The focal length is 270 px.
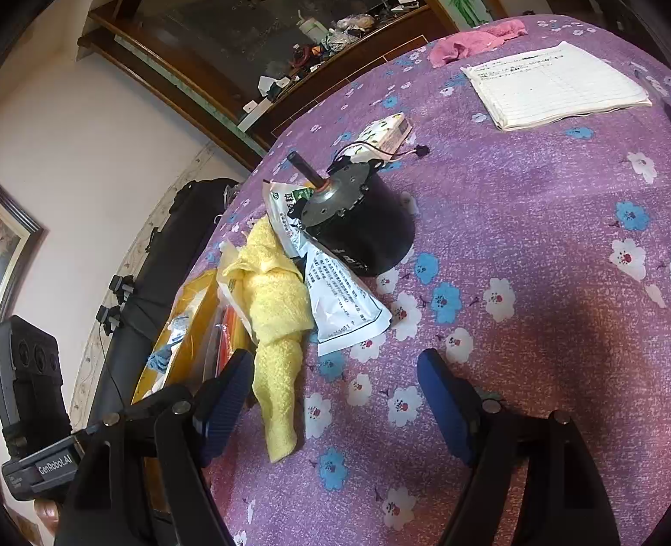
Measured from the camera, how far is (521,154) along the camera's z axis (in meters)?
0.134

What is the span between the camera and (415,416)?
0.351ft

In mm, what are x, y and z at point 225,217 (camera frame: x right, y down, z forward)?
(-251, -127, 565)

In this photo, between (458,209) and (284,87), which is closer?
(458,209)

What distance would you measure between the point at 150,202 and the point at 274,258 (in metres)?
1.655

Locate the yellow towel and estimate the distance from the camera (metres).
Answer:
(278, 335), 0.157 metres

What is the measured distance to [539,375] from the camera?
0.258ft

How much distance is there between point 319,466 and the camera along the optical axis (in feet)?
0.394

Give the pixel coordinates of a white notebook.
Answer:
[554,84]

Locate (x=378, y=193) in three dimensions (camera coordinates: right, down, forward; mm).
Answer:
(25, -45, 146)

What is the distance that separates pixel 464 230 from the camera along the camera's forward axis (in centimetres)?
14.4

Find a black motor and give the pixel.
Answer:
(358, 223)

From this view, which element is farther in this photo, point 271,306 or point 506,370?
point 271,306

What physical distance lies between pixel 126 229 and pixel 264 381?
1.613m

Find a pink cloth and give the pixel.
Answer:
[470, 40]

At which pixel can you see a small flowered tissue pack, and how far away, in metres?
(387, 128), 0.233 metres

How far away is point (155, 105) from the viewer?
1.318 metres

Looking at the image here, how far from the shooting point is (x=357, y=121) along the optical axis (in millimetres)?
370

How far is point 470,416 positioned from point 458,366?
0.044m

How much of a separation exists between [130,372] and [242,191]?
3.391 ft

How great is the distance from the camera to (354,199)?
0.461 ft

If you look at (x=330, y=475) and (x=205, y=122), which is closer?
(x=330, y=475)
